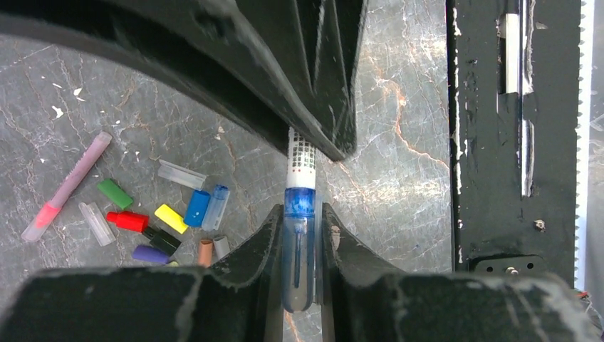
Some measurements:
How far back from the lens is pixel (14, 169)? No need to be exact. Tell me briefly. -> I'd estimate 11 in.
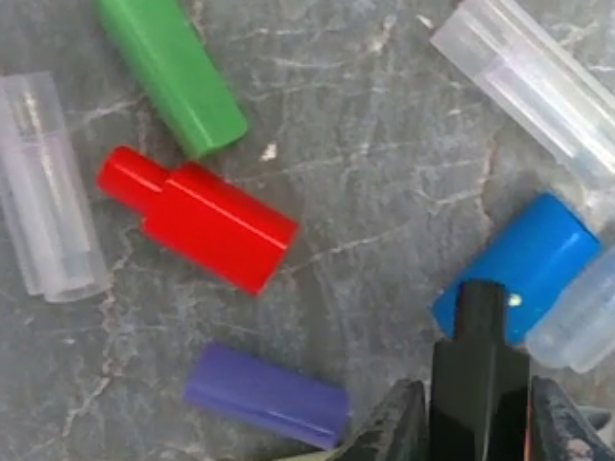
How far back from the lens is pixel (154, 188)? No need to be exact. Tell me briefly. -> I'd estimate 6 in.
